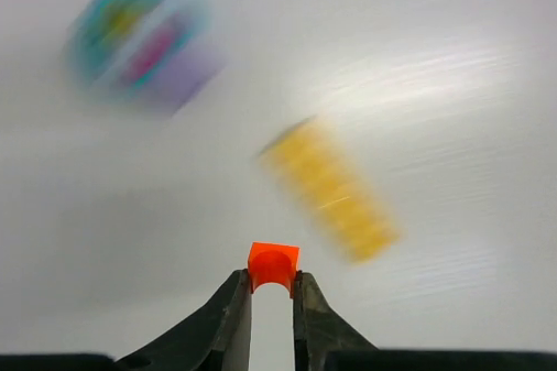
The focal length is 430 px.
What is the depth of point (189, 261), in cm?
28.2
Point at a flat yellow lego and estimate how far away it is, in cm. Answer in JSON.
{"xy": [331, 188], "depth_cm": 27.9}
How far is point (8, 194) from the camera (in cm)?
25.9
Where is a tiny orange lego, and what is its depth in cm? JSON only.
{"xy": [272, 264], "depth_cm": 14.2}
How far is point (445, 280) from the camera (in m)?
0.306
